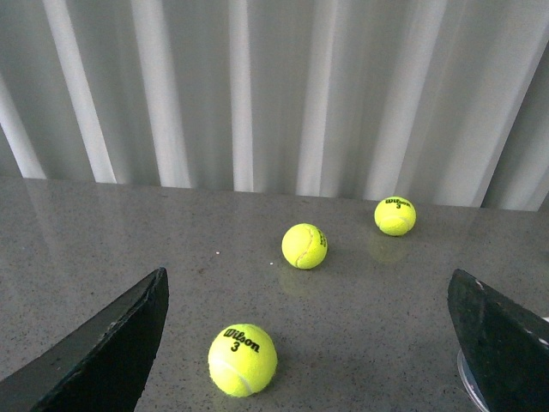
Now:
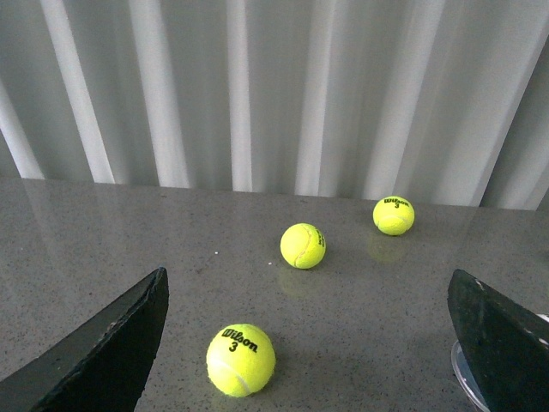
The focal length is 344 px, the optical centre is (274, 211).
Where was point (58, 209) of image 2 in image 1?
[60, 208]
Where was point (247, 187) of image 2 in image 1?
[248, 187]
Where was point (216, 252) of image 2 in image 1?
[218, 252]
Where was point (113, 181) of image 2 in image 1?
[115, 181]
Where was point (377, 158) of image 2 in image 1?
[379, 158]
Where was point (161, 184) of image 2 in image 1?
[163, 184]
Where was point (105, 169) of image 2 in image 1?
[107, 169]
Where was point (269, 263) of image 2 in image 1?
[271, 264]
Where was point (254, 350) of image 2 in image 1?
[256, 350]
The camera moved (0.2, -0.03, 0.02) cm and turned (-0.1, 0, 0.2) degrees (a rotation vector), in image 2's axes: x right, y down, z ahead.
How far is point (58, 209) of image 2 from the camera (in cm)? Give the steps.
In image 1: (60, 208)
Lens distortion: small
Without the rotation = (60, 208) rotated by (0.1, 0, -0.2) degrees = (60, 208)
Parallax in x = 60 − 58 = 2 px, too small to triangulate
Estimated depth ≈ 62.8 cm
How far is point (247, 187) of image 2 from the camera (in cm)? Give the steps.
In image 1: (248, 187)
Lens distortion: small
Without the rotation = (248, 187) rotated by (0.1, 0, -0.2) degrees = (248, 186)
Parallax in x = 248 − 247 = 1 px, too small to triangulate
Estimated depth ≈ 71.6 cm
